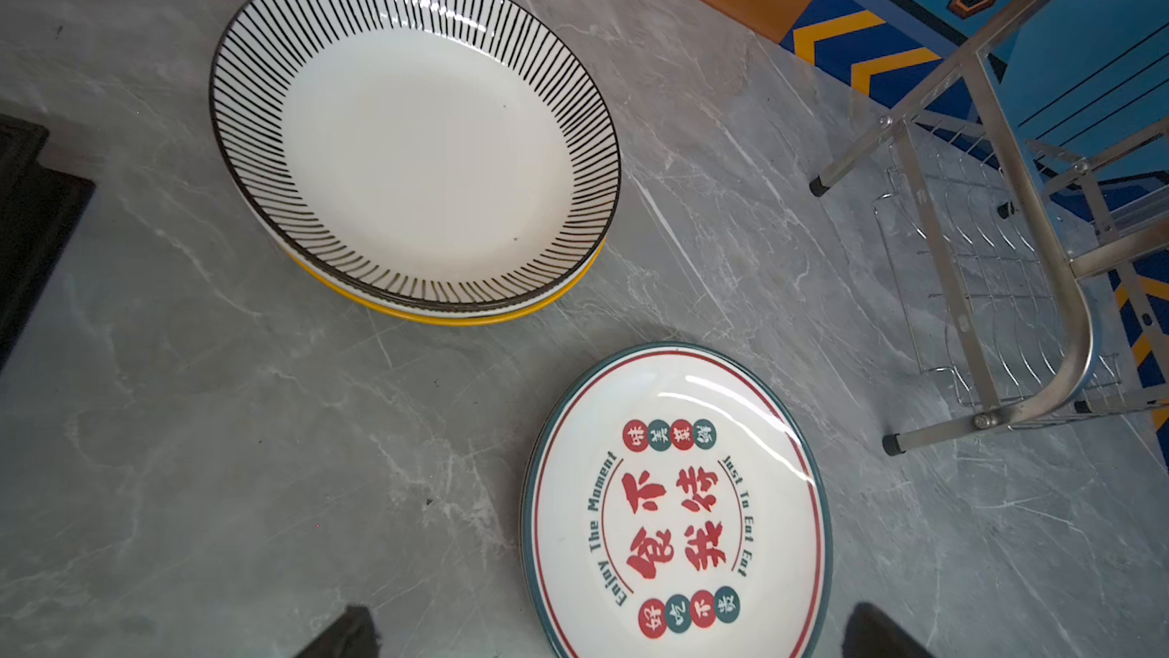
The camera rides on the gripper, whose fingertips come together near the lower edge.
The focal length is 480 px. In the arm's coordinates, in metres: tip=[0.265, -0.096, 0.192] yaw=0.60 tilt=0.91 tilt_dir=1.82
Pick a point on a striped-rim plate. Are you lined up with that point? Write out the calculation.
Striped-rim plate: at (419, 142)
Spot straight below the gripper: (475, 586)
Error right in the picture: about -0.059 m
Error up in the picture: about 0.223 m
Picture right, in the arm's axes = (cos(yaw), sin(yaw)) = (cos(0.60), sin(0.60)) = (0.825, 0.565)
Picture up, in the arm's axes = (-sin(yaw), cos(yaw)) = (-0.565, 0.825)
Move = error right * picture right + error up * picture up = -0.059 * (0.825, 0.565) + 0.223 * (-0.565, 0.825) = (-0.175, 0.151) m
New position = tip + move = (0.265, -0.096) + (-0.175, 0.151) = (0.090, 0.055) m
Distance to move = sqrt((-0.175)^2 + 0.151^2) = 0.231 m
Lined up (within 0.02 m)? 0.231 >= 0.02, so no
